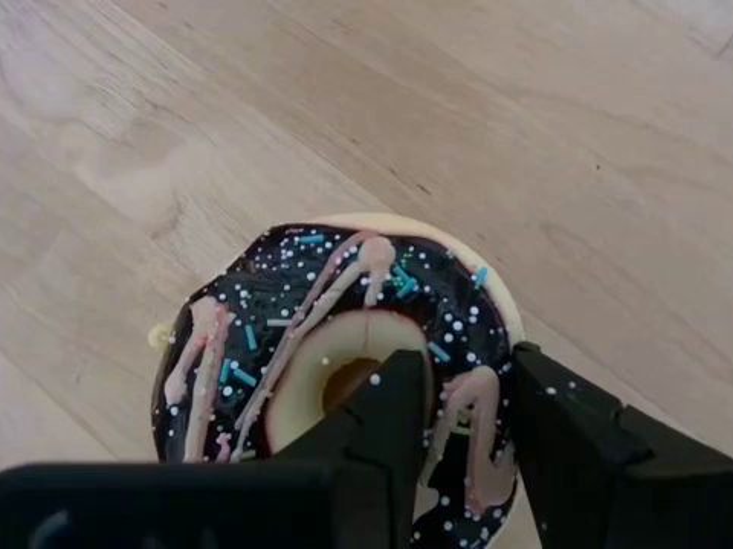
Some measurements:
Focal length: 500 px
Taking depth into account, the surface at 442,26 and the surface at 226,276 are 9.8 cm apart.
Taking depth into account, the surface at 704,372 and the surface at 144,237 are 15.1 cm apart.
Taking depth into account, the surface at 164,400 and the surface at 119,427 are 4.0 cm apart.
